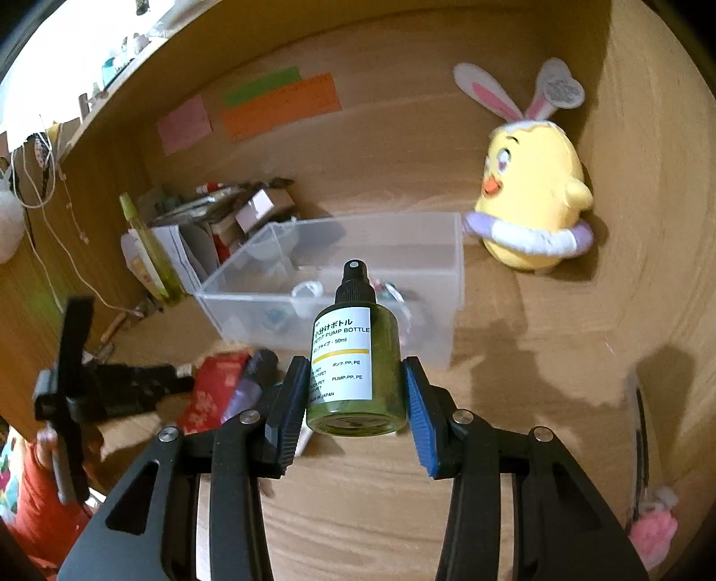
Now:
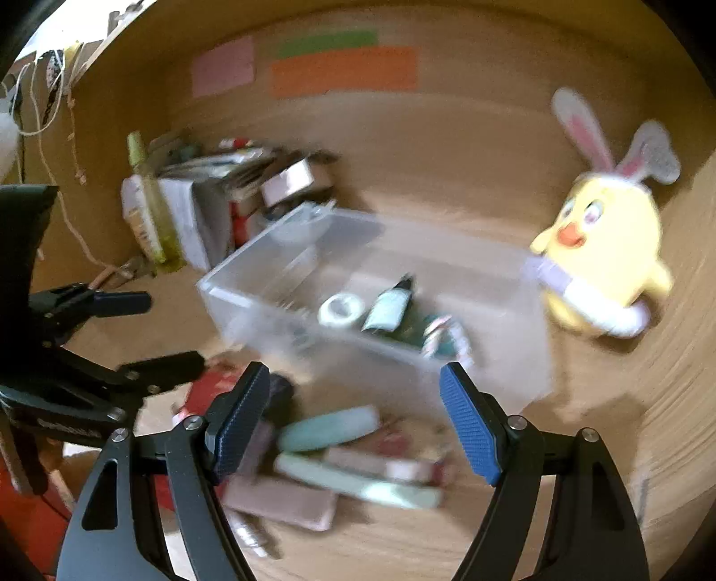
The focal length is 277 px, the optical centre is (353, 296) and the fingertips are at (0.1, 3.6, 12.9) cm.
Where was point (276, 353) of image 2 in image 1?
[265, 337]
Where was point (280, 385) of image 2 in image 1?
[265, 356]
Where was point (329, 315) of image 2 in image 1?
[299, 299]
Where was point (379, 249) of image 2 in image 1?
[341, 246]
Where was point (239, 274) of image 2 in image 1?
[227, 283]
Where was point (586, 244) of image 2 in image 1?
[504, 188]
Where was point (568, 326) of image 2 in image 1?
[515, 265]
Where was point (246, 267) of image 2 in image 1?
[231, 279]
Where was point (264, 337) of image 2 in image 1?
[252, 324]
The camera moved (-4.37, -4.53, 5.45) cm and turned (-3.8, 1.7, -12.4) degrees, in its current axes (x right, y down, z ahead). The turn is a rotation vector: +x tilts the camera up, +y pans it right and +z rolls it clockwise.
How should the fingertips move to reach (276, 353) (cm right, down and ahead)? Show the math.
In image 1: (265, 337)
Lens distortion: small
Corrected for the turn = (265, 337) rotated by (3.8, -1.7, 12.4) degrees = (252, 298)
Disparity in y = 298 - 353 = -55 px
Pixels from centre = 298 - 296 = 2 px
Depth = (focal length · move down - pixels from centre · move ahead) / disparity = (277 · (-4.53) - 2 · 5.45) / (-55) = (-1254.81 - 10.9) / (-55) = -1265.71 / (-55) = 23.0 cm
Right of the camera ≈ -6.6 cm
Down from the camera ≈ 4.9 cm
Offset = (right, down, depth) - fingertips = (-6.6, 4.9, 23.0) - (0.1, 3.6, 12.9) = (-6.7, 1.3, 10.1) cm
Is that point where the fingertips would close? no
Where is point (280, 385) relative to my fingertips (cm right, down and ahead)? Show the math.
In image 1: (265, 356)
Lens distortion: small
Corrected for the turn = (265, 356) rotated by (3.8, -1.7, 12.4) degrees = (248, 317)
Disparity in y = 317 - 385 = -68 px
Pixels from centre = 317 - 296 = 21 px
Depth = (focal length · move down - pixels from centre · move ahead) / disparity = (277 · (-4.53) - 21 · 5.45) / (-68) = (-1254.81 - 114.45) / (-68) = -1369.26 / (-68) = 20.1 cm
Right of the camera ≈ -5.6 cm
Down from the camera ≈ 6.8 cm
Offset = (right, down, depth) - fingertips = (-5.6, 6.8, 20.1) - (0.1, 3.6, 12.9) = (-5.7, 3.2, 7.2) cm
Is that point where the fingertips would close? no
